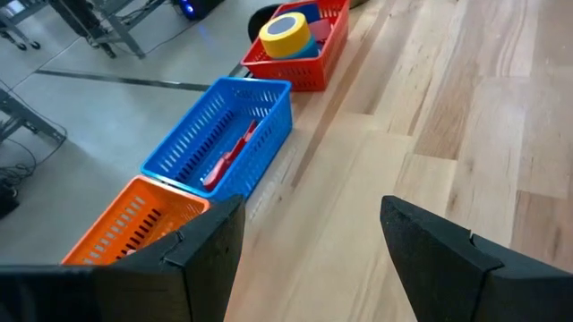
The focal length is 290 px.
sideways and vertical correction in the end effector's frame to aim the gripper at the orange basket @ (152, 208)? Left by 15.7 cm, down by 9.6 cm
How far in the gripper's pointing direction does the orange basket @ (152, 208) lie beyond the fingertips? 17.9 cm
